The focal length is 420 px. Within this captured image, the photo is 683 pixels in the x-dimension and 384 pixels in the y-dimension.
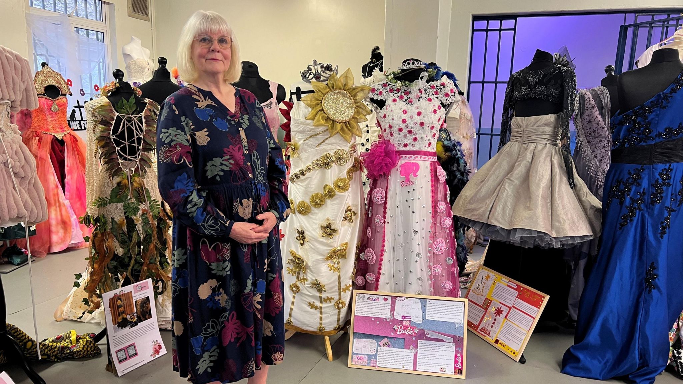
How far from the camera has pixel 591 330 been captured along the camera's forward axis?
223 cm

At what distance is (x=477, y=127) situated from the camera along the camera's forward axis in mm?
5109

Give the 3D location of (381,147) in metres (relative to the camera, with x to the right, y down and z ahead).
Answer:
(0.23, -0.25, 2.38)

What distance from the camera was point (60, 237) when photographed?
13.9ft

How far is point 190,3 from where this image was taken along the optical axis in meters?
6.52

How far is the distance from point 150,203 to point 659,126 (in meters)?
2.68

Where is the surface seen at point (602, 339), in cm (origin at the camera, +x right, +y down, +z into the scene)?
(140, 79, 223)

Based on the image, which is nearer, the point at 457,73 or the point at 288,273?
the point at 288,273

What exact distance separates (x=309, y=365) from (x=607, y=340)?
5.29 feet

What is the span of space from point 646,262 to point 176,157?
7.58ft

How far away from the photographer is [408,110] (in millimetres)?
2365

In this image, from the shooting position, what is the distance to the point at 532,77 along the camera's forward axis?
2.38 metres

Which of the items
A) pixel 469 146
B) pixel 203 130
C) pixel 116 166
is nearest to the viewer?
pixel 203 130

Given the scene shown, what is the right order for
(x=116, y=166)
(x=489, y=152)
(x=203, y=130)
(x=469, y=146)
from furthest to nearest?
(x=489, y=152), (x=469, y=146), (x=116, y=166), (x=203, y=130)

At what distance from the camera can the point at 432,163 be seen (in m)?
2.42

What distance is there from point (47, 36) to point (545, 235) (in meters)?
5.99

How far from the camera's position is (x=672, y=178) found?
211cm

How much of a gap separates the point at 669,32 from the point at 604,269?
3.31 metres

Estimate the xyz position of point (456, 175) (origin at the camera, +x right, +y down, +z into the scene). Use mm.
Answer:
(754, -108, 2740)

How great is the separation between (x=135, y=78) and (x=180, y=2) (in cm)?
316

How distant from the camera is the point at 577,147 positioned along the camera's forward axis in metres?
2.77

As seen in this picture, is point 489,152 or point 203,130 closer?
point 203,130

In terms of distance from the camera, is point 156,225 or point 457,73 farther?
point 457,73
